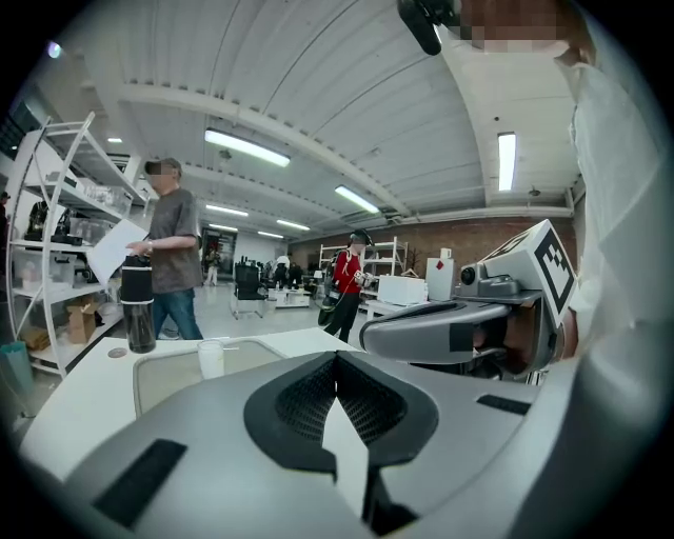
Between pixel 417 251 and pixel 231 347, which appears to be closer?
pixel 231 347

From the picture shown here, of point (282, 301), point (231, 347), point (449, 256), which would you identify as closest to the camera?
point (231, 347)

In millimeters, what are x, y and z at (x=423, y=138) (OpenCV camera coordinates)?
(1222, -1830, 1665)

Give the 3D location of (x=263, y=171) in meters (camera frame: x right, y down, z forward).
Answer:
(-1.491, -2.072, 2.846)

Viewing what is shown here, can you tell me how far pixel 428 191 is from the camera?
2.949m

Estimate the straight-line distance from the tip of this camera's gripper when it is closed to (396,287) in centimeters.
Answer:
141.3

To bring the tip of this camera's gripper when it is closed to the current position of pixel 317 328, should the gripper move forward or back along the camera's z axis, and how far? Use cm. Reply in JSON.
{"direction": "forward", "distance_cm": 59.6}

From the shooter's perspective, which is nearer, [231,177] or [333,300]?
[333,300]

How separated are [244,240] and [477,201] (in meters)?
7.211

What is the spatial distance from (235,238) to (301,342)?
20.450ft

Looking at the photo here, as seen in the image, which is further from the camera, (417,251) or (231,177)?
(417,251)

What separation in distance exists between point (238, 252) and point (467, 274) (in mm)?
6445

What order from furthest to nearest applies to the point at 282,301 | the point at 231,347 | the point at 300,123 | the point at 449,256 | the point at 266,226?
the point at 266,226 → the point at 282,301 → the point at 449,256 → the point at 300,123 → the point at 231,347

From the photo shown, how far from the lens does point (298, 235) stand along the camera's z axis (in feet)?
19.137

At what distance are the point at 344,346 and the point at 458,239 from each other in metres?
3.924

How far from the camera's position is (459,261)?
3.070m

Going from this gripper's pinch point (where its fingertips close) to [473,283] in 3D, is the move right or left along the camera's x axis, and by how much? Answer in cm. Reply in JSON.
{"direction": "right", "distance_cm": 15.2}

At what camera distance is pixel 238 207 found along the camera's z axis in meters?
4.834

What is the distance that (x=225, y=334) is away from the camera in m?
1.979

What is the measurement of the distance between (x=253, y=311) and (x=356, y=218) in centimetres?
380.8

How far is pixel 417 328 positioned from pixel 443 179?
139.39 inches

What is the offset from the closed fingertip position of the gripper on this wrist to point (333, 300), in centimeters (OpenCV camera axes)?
(-3.3, 28.8, 166.2)

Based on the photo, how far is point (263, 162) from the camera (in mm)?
2567

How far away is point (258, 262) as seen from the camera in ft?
18.639

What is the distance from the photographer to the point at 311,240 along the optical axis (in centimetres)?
586.0

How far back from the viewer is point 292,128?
174.1cm

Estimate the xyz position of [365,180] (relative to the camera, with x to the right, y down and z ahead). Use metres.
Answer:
(0.573, -1.698, 2.751)
